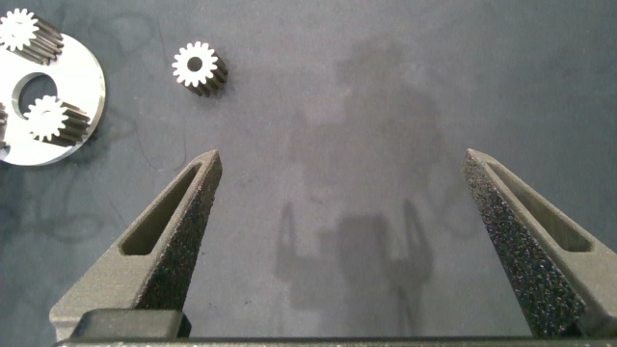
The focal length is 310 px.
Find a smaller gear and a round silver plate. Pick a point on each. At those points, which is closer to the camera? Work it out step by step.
Smaller gear: pixel (59, 121), depth ≈ 27.5 cm
Round silver plate: pixel (75, 71), depth ≈ 30.6 cm
Depths: 27.5 < 30.6
Closer to the camera: smaller gear
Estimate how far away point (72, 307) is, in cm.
6.5
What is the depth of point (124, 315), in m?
0.064
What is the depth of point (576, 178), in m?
0.259
